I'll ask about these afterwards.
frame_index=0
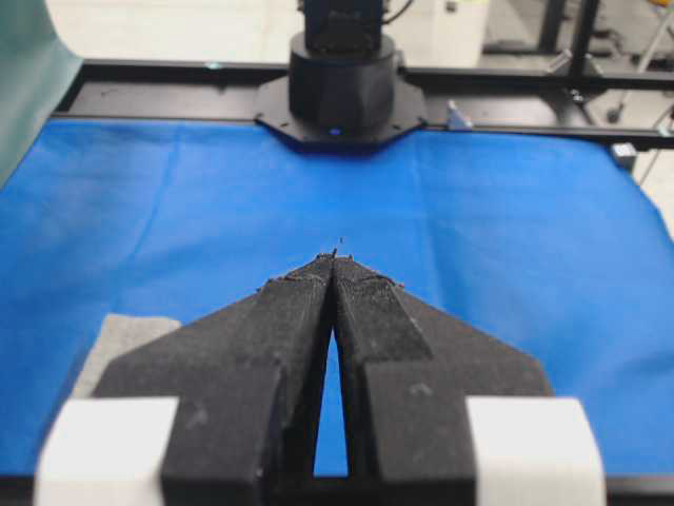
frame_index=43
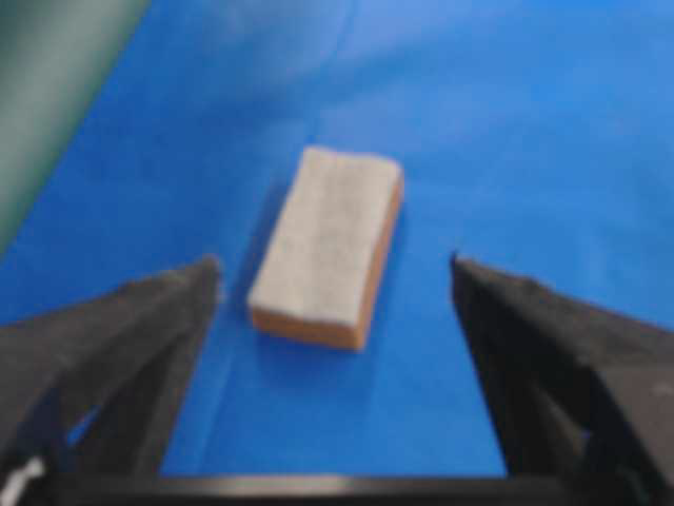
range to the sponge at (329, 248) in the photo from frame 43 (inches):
13.3
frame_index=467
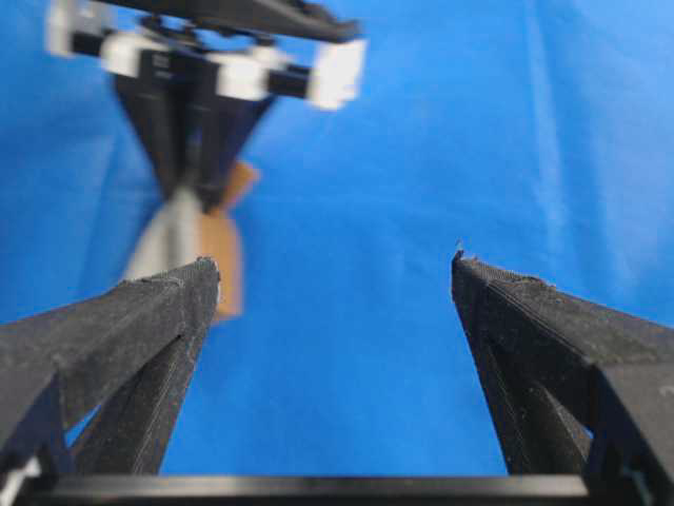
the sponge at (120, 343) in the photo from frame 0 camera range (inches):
18.2
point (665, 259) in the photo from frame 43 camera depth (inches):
13.7
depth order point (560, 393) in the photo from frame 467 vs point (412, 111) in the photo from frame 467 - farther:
point (412, 111) in the photo from frame 467
